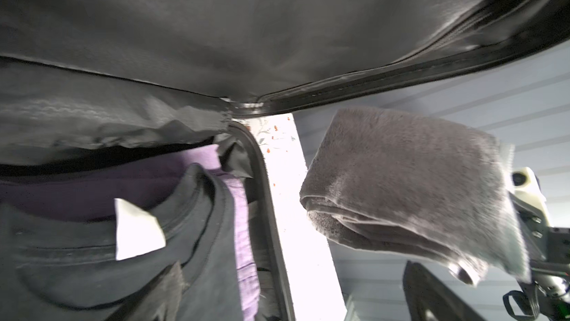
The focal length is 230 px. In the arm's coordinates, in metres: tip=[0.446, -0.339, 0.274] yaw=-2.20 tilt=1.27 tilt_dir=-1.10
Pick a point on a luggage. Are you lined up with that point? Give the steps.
Luggage: pixel (130, 43)
Spot straight below the gripper: (111, 288)
Error right in the image ≈ -0.068 m (measured in the arm's xy plane; from this camera angle, the point appears right of the landing spot)
Error up in the image ≈ 0.117 m
Image right, in the arm's axes = (cos(yaw), sin(yaw)) = (cos(-2.20), sin(-2.20)) = (-0.589, -0.808)
Image up, in the arm's axes = (-sin(yaw), cos(yaw)) = (0.808, -0.589)
Move = error right · image right + error up · image up = -0.068 · (-0.589, -0.808) + 0.117 · (0.808, -0.589) = (0.135, -0.014) m
Target = tip + move = (0.446, -0.339) + (0.135, -0.014) = (0.581, -0.353) m
Length of the move = √(0.135² + (-0.014)²) = 0.136 m
Lined up (within 0.02 m)? 0.136 ≥ 0.02, so no
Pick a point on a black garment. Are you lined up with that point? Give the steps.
Black garment: pixel (46, 282)
Spot straight below the gripper: (111, 288)
Error right in the image ≈ -0.035 m
Error up in the image ≈ 0.003 m
Image right, in the arm's axes = (cos(yaw), sin(yaw)) = (cos(-2.20), sin(-2.20)) = (-0.589, -0.808)
Image up, in the arm's axes = (-sin(yaw), cos(yaw)) = (0.808, -0.589)
Move = error right · image right + error up · image up = -0.035 · (-0.589, -0.808) + 0.003 · (0.808, -0.589) = (0.023, 0.027) m
Target = tip + move = (0.446, -0.339) + (0.023, 0.027) = (0.469, -0.312) m
Length of the move = √(0.023² + 0.027²) = 0.035 m
Lined up (within 0.02 m)? 0.035 ≥ 0.02, so no
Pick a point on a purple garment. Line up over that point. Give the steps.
Purple garment: pixel (201, 155)
Spot straight below the gripper: (111, 288)
Error right in the image ≈ 0.064 m
Error up in the image ≈ 0.141 m
Image right, in the arm's axes = (cos(yaw), sin(yaw)) = (cos(-2.20), sin(-2.20)) = (-0.589, -0.808)
Image up, in the arm's axes = (-sin(yaw), cos(yaw)) = (0.808, -0.589)
Move = error right · image right + error up · image up = 0.064 · (-0.589, -0.808) + 0.141 · (0.808, -0.589) = (0.076, -0.135) m
Target = tip + move = (0.446, -0.339) + (0.076, -0.135) = (0.522, -0.474) m
Length of the move = √(0.076² + (-0.135)²) = 0.155 m
Lined up already (within 0.02 m)? 0.155 ≥ 0.02, so no
